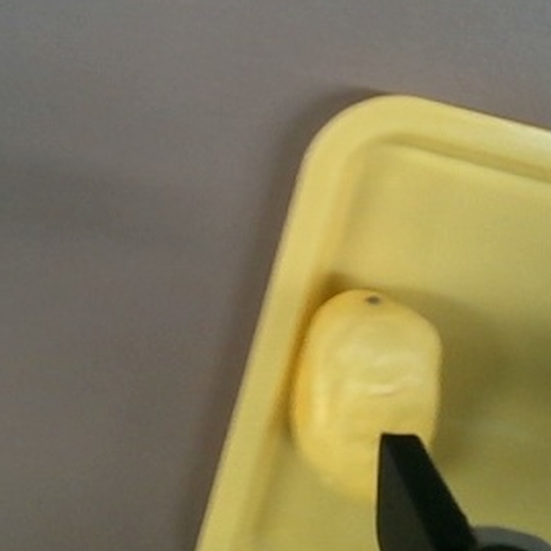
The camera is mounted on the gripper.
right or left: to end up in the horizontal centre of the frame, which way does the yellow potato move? Left.
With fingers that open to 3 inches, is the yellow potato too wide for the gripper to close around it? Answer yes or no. No.
